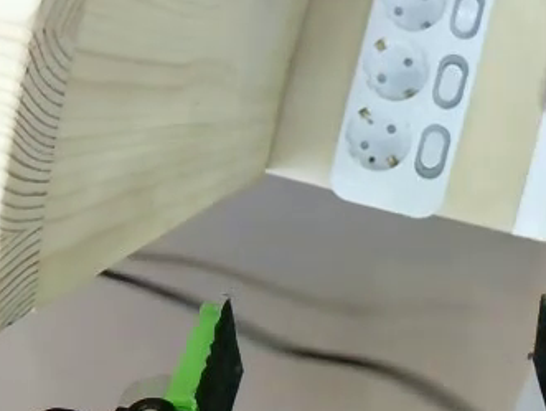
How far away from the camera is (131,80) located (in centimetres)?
15.3

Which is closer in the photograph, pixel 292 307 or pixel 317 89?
pixel 317 89

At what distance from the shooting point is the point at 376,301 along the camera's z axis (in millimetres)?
447

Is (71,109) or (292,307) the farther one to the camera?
(292,307)

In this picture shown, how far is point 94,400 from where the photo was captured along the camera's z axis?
510 millimetres

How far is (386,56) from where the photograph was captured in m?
0.331

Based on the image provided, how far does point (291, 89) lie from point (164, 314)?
8.48 inches

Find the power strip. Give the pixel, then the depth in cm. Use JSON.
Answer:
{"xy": [413, 85], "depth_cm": 33.0}

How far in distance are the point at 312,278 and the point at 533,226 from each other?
170 millimetres

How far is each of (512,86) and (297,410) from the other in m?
0.304

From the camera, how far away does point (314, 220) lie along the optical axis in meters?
0.444

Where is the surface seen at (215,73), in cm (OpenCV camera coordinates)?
(-2.3, -5.0, 22.4)

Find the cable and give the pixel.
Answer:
[340, 362]

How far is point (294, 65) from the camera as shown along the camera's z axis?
1.254 ft

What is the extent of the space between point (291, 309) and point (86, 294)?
0.578 ft

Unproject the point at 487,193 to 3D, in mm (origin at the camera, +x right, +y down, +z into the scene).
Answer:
(139, -6, 371)

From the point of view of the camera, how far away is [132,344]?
0.492m

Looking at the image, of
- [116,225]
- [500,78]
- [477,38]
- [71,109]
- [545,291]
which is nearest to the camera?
[71,109]

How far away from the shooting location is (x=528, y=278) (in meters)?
0.422
